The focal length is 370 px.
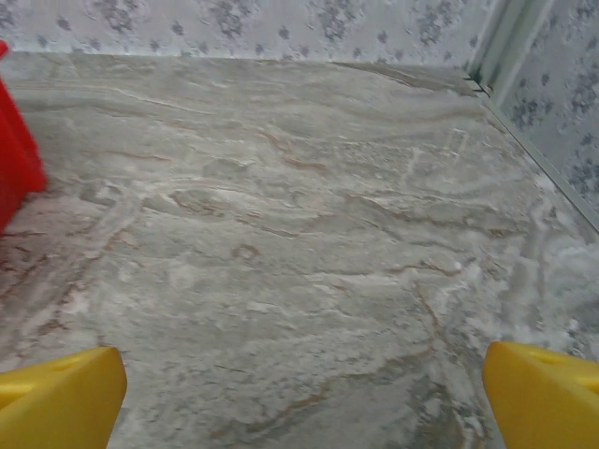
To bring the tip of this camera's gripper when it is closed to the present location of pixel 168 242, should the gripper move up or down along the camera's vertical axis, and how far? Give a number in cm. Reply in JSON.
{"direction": "up", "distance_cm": 2.5}

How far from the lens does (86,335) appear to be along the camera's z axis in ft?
0.551

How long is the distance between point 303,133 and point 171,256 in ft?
0.496

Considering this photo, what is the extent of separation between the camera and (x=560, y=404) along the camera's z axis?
0.068m

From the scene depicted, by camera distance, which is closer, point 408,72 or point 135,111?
point 135,111

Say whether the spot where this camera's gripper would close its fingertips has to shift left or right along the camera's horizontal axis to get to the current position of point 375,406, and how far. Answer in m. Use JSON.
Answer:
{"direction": "right", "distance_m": 0.031}

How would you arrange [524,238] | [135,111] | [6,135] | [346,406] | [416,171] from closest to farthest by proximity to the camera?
[346,406] → [6,135] → [524,238] → [416,171] → [135,111]

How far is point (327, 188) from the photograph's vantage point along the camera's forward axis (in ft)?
0.827

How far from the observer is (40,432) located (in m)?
0.066

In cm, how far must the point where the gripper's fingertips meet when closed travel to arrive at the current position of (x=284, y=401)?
7.4

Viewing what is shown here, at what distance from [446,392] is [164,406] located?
4.83 inches

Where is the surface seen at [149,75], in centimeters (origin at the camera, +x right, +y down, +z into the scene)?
(-14.4, -14.3, 34.5)

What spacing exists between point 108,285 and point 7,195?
0.080 m

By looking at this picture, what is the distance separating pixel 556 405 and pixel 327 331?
117mm

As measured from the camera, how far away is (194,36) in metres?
0.399

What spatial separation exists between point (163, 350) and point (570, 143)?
0.398 m

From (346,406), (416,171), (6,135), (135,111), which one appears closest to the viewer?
(346,406)

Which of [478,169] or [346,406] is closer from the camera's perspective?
[346,406]

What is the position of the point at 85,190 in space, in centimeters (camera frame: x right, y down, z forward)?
(-13.8, -2.2, 23.3)

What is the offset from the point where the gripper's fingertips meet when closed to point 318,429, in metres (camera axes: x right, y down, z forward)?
(0.006, 0.048, 0.055)

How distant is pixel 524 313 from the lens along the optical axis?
0.637 ft

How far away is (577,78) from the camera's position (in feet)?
1.094

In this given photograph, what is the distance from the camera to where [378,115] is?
326mm

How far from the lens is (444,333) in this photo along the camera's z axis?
7.19 inches

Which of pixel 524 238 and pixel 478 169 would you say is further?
pixel 478 169

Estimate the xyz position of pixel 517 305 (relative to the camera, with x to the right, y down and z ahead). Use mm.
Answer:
(118, 44, 198)

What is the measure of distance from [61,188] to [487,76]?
0.460 meters
